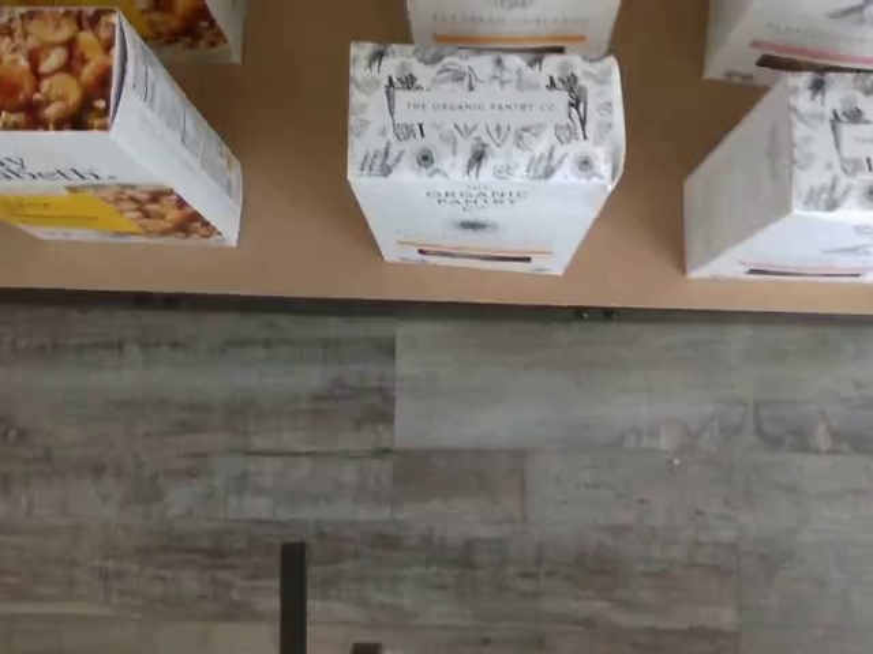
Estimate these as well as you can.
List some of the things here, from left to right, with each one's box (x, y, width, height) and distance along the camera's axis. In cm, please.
1. white yellow food box: [0, 8, 243, 237]; 36.3 cm
2. white patterned box: [348, 42, 277, 232]; 36.7 cm
3. white patterned box: [685, 74, 188, 208]; 37.1 cm
4. white yellow food box: [705, 0, 168, 86]; 49.9 cm

